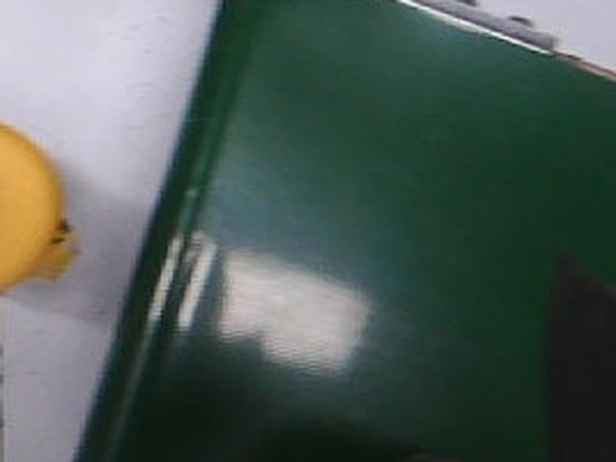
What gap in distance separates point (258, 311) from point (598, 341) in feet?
0.489

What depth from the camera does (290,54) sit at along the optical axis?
10.19 inches

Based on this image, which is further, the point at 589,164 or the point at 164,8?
the point at 164,8

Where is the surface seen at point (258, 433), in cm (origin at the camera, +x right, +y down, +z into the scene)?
(-1.1, 4.5, 25.7)

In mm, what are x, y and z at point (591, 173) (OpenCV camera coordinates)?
(68, -14, 275)

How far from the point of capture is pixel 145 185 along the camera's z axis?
320 millimetres

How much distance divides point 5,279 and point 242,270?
0.170 ft

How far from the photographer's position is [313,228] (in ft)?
0.855

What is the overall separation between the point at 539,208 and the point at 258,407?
0.081 m

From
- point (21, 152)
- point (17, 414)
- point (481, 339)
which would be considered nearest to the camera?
point (21, 152)

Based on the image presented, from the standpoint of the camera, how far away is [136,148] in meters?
0.320

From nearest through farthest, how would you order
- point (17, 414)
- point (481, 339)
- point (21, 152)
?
1. point (21, 152)
2. point (481, 339)
3. point (17, 414)

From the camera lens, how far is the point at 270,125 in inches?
10.16

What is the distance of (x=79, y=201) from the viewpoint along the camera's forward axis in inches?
12.45

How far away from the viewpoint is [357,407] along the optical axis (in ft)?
0.861

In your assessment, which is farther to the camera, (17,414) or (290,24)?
(17,414)

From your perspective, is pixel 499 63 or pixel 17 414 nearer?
pixel 499 63

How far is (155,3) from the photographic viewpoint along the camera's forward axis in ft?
1.055

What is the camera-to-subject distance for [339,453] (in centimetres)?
26.1

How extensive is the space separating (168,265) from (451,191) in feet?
0.225

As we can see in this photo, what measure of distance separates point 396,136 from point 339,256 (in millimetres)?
31

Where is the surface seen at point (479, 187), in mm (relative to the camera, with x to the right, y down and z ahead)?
(41, -10, 269)
